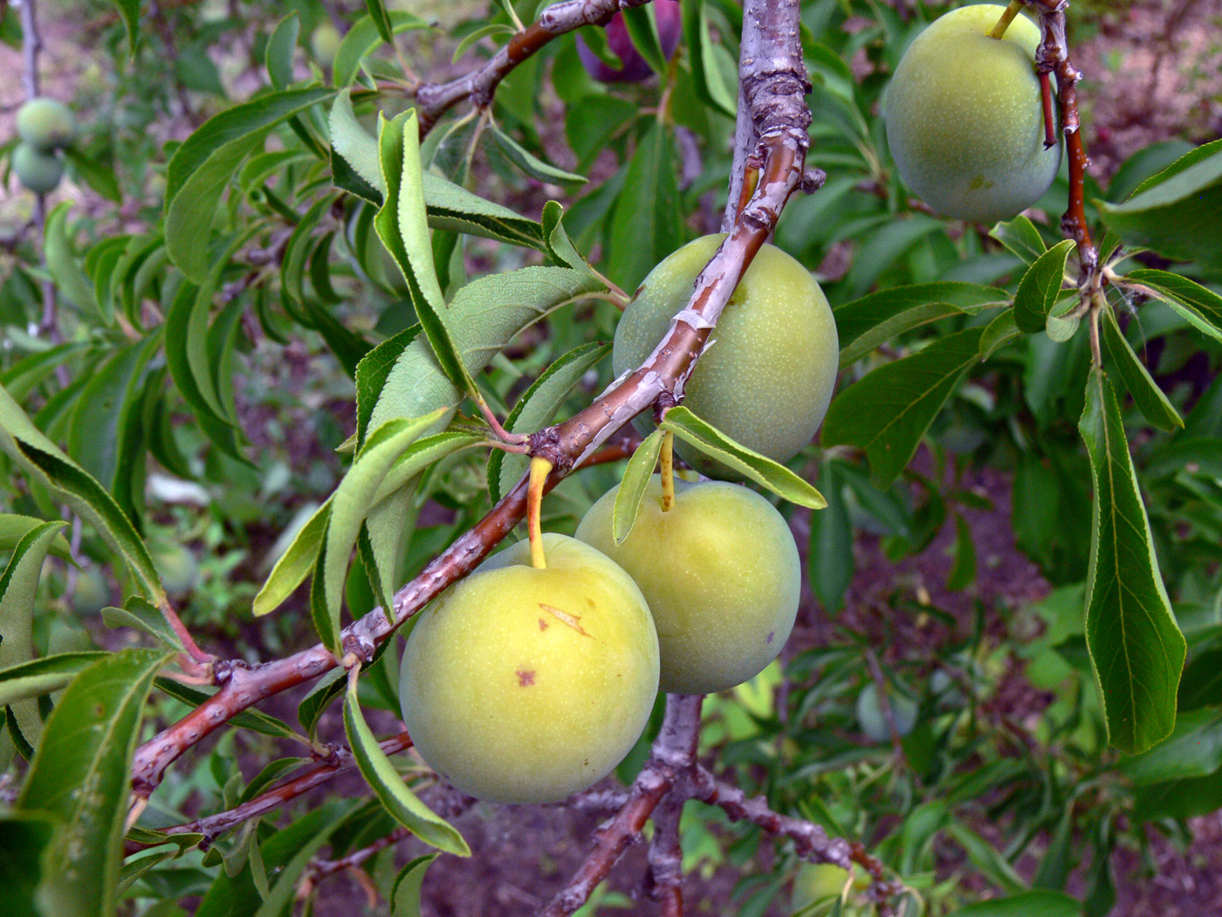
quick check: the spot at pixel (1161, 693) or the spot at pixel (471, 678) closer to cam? spot at pixel (471, 678)
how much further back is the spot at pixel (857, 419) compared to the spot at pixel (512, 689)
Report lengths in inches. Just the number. 4
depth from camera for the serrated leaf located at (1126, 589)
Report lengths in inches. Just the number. 9
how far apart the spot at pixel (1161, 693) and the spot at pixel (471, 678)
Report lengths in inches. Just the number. 6
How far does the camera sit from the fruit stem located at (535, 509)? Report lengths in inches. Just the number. 8
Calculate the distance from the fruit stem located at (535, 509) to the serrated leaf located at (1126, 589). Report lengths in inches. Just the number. 5
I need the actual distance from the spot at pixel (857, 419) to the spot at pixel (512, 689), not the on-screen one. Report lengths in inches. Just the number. 6
